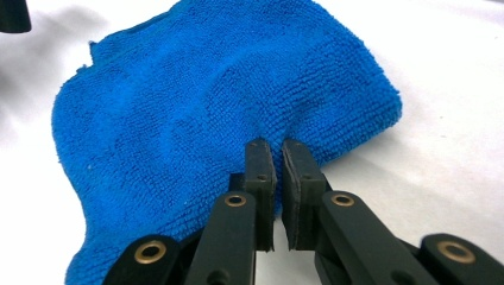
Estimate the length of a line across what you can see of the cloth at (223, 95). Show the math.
Actual span: about 14.9 cm
Endpoints: (68, 177), (347, 30)
Span in pixels = sqrt((347 - 68)^2 + (177 - 30)^2) = 315 px
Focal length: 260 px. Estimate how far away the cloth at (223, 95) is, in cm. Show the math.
Depth = focal length * actual span / span in pixels = 260 * 14.9 / 315 = 12.3 cm
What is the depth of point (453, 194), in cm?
9.7
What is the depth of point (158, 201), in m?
0.102
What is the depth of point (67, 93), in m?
0.164
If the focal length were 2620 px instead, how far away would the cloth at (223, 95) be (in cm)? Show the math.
Depth = focal length * actual span / span in pixels = 2620 * 14.9 / 315 = 123.9 cm
